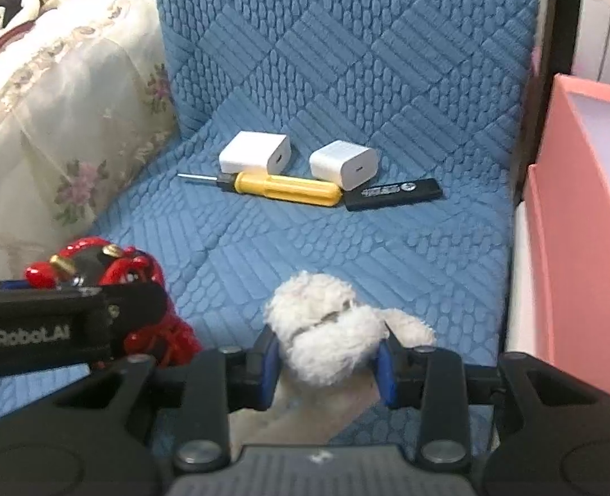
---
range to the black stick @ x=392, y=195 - 13.2 inches
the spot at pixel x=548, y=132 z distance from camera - 10.4 inches
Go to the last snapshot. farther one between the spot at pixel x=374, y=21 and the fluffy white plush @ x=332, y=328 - The spot at pixel x=374, y=21
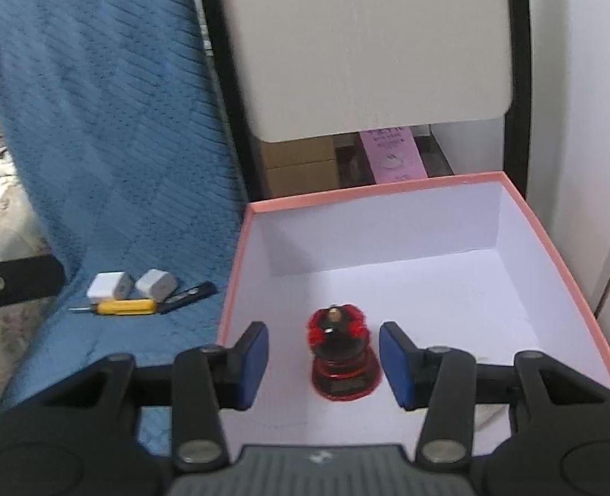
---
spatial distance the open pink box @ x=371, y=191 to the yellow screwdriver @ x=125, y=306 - 14.3 inches
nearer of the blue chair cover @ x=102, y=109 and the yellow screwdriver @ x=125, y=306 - The blue chair cover
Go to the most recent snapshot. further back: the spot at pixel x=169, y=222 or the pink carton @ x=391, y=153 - The pink carton @ x=391, y=153
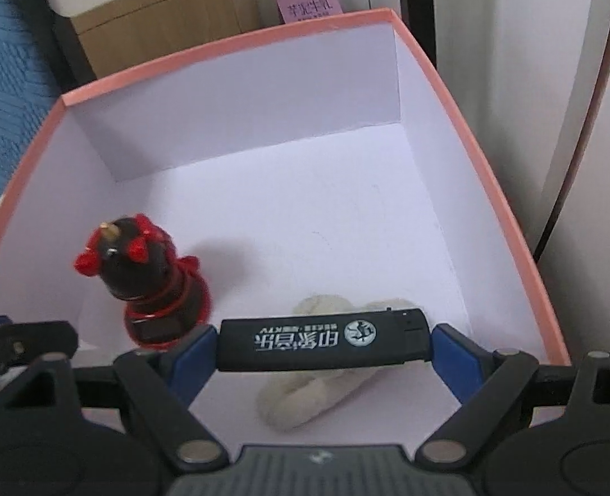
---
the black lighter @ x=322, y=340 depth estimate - 4.9 inches
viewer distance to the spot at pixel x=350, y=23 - 11.2 inches
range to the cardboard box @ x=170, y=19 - 27.3 inches
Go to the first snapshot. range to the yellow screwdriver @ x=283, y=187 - 13.8 inches
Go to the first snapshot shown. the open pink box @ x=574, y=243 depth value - 7.5 inches
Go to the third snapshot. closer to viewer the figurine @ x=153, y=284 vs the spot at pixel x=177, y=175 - The figurine @ x=153, y=284
